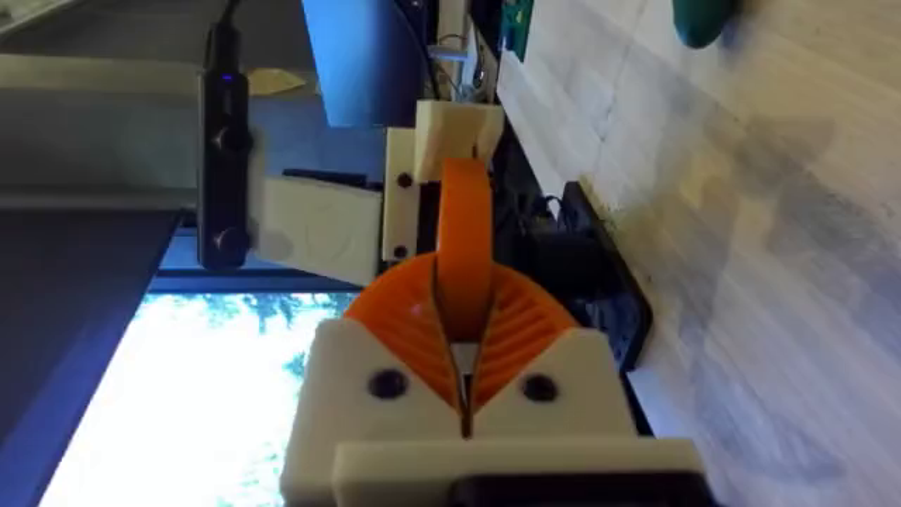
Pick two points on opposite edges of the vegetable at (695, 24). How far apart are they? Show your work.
Actual size ~ 2.9 cm
Edges: (675, 24), (729, 24)
Apparent size = 729 - 675 = 54 px
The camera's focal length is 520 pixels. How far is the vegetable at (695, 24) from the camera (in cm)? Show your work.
Distance = focal length * actual size / apparent size = 520 * 2.9 / 54 = 27.9 cm
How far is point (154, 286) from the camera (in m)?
3.218
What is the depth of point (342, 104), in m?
1.870
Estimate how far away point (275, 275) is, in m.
3.365
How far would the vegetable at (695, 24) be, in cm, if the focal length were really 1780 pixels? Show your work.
Distance = focal length * actual size / apparent size = 1780 * 2.9 / 54 = 95.6 cm
